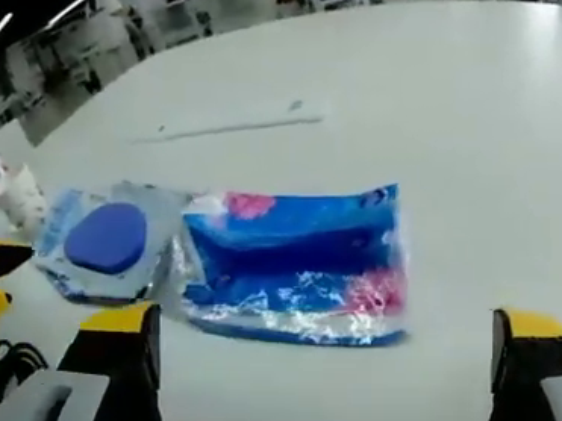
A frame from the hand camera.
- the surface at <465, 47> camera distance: 36.4 cm.
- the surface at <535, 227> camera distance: 15.6 cm.
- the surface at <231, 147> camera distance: 32.5 cm.
